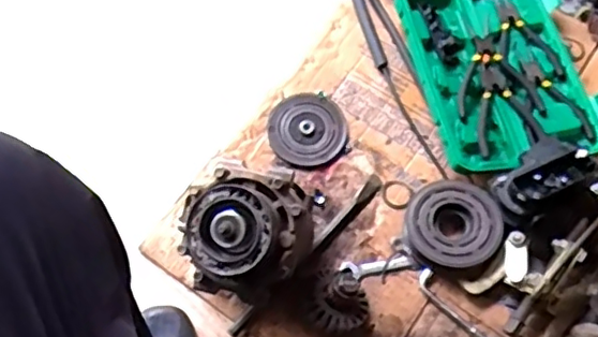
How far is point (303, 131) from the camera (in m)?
0.868
